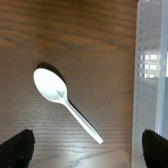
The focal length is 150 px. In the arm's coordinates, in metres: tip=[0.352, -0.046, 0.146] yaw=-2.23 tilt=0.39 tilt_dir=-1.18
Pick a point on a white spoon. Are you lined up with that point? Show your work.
White spoon: pixel (58, 95)
Where the gripper would land: (66, 93)
Gap right in the picture ≈ -0.013 m
Gap up in the picture ≈ -0.003 m
Picture right, in the arm's axes = (cos(yaw), sin(yaw)) = (cos(-2.23), sin(-2.23)) = (-0.612, -0.790)
Picture up, in the arm's axes = (-sin(yaw), cos(yaw)) = (0.790, -0.612)
Move = gap right × picture right + gap up × picture up = -0.013 × (-0.612, -0.790) + (-0.003) × (0.790, -0.612) = (0.006, 0.012) m
New position = tip + move = (0.352, -0.046) + (0.006, 0.012) = (0.358, -0.034) m
Distance to move = √(0.006² + 0.012²) = 0.013 m
Lined up (within 0.02 m)? 0.013 < 0.02, so yes
